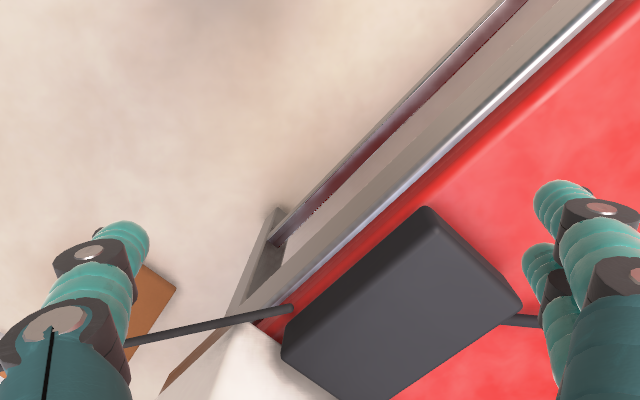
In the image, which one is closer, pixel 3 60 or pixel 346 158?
pixel 346 158

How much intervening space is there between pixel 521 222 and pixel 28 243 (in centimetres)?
151.6

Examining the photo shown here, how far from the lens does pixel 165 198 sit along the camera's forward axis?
1.17 m

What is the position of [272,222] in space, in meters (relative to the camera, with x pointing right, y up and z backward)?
(-0.138, -0.065, -1.059)

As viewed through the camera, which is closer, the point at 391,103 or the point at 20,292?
the point at 391,103

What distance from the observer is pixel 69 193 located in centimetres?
118.1

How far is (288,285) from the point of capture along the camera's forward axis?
1.517 feet

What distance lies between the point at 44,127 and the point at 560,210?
136.0cm

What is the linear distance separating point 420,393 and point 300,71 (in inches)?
32.58

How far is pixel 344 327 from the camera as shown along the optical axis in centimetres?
36.1

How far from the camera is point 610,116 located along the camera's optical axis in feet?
1.06

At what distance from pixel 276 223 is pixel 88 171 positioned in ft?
2.06

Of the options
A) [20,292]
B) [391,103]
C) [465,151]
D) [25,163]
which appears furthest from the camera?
[20,292]

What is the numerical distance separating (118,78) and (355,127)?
2.259 ft

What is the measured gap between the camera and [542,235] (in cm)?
37.3

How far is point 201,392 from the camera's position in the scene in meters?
0.36

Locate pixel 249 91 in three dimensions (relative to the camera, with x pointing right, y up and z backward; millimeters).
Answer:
(-200, 307, -1030)

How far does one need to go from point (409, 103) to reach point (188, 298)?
3.370 feet

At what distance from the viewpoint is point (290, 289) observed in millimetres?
462

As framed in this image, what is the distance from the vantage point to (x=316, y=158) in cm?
109.8

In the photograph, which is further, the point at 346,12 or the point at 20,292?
the point at 20,292

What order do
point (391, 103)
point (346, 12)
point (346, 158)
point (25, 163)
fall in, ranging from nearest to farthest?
point (346, 158) < point (346, 12) < point (391, 103) < point (25, 163)

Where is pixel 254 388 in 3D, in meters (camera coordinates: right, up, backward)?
(-0.065, -0.188, -0.363)
